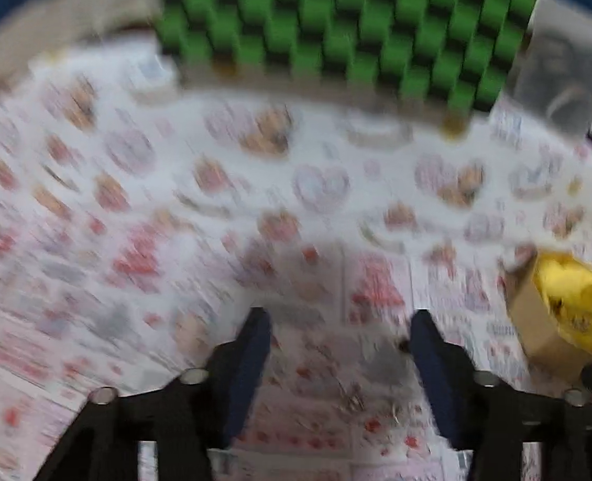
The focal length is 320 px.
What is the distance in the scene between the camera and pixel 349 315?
20.6 centimetres

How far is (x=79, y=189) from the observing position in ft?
0.691

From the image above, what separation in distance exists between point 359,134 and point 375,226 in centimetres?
7.3

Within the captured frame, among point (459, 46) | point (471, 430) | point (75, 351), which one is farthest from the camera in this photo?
point (75, 351)

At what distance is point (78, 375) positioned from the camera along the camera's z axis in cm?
14.1

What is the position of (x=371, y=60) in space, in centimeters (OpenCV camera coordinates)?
(3.2, -8.1, 12.6)

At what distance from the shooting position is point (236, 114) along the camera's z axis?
0.171 meters

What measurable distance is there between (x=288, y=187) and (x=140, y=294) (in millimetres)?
122

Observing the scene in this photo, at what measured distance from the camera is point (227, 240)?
9.09 inches

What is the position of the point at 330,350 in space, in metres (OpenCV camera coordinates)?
(0.020, 0.067, 0.187)

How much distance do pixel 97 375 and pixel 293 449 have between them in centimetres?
11.4

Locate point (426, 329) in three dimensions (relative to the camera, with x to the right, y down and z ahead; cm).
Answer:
(4.3, 3.1, 10.0)

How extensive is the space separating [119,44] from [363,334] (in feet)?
0.800

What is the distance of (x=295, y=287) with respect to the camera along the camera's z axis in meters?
0.214

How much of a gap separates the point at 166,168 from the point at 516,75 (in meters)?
0.309

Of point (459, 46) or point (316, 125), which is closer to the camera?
point (459, 46)

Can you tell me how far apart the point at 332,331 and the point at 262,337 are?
99mm

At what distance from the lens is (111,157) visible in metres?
0.192

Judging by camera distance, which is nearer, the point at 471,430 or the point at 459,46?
the point at 471,430

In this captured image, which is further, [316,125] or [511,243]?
[511,243]

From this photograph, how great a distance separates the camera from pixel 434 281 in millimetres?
231

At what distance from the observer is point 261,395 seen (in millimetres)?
159

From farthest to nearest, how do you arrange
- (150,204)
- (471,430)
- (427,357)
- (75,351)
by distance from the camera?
(150,204) → (75,351) → (427,357) → (471,430)
